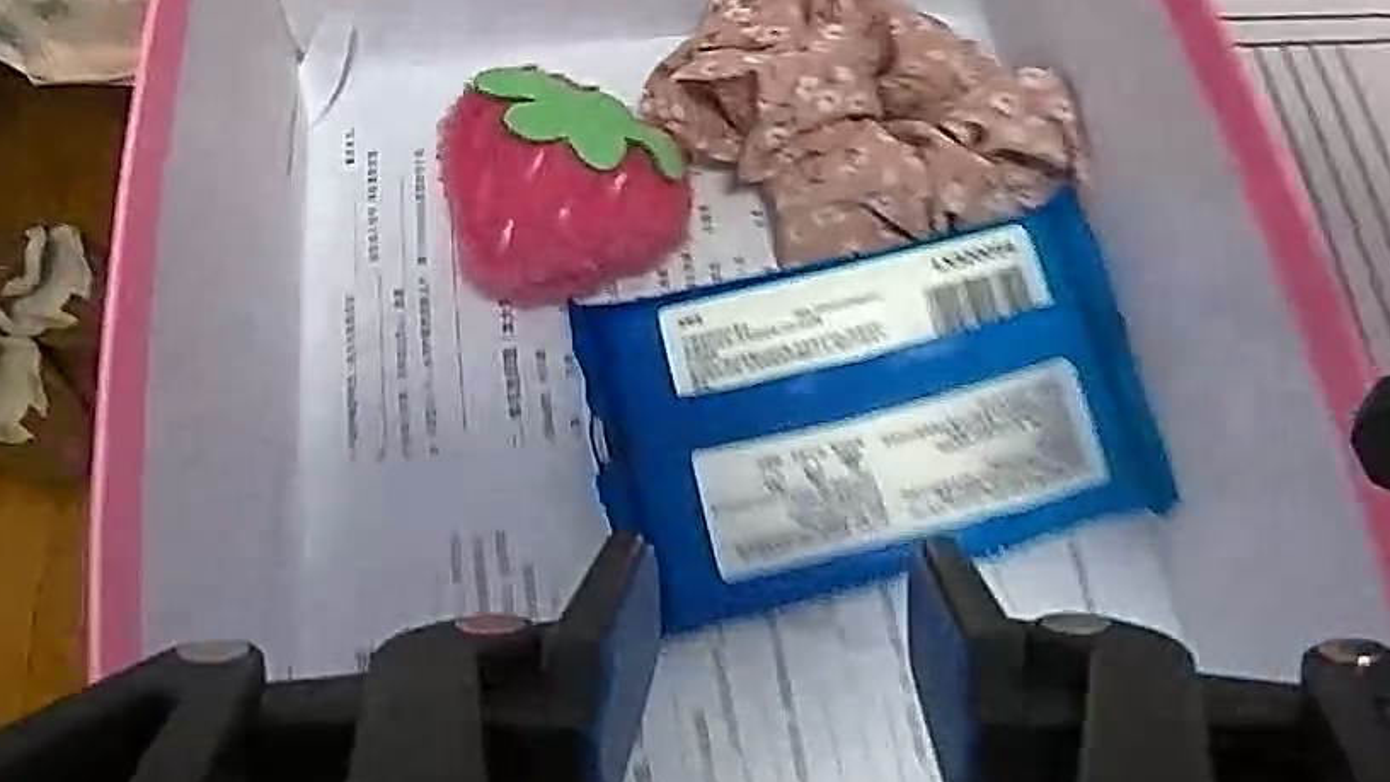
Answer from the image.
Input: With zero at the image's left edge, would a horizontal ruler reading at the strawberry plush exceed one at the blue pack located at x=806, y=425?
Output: no
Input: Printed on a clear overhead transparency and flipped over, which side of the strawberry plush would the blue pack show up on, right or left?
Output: left
